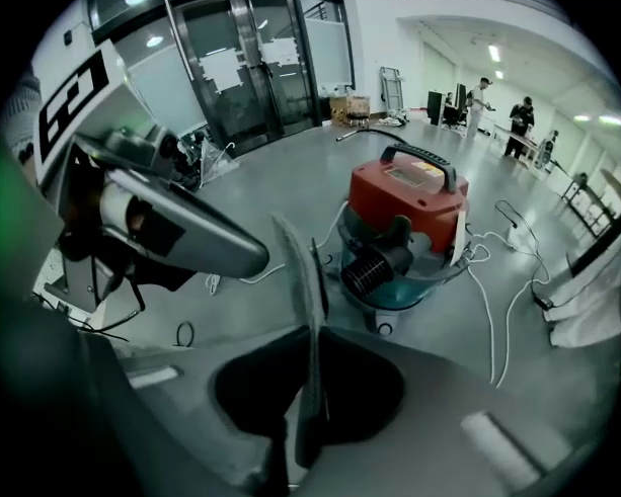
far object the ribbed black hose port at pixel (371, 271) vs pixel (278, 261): pixel (278, 261)
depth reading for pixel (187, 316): 61.1 centimetres
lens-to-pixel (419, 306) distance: 46.2 centimetres
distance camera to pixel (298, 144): 178.1 centimetres
